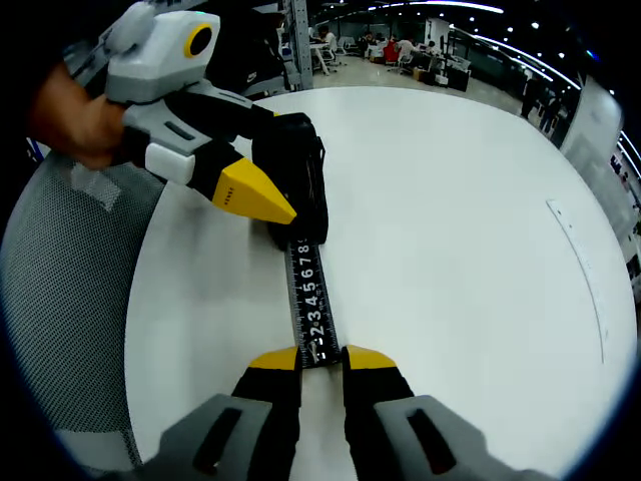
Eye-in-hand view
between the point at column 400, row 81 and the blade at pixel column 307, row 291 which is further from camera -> point at column 400, row 81
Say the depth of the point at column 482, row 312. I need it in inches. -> 5
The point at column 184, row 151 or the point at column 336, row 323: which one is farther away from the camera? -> point at column 336, row 323
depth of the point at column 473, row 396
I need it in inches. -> 4
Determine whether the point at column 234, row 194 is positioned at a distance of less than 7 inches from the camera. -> yes
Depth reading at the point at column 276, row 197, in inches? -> 5
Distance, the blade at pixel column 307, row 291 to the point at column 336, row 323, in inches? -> 1
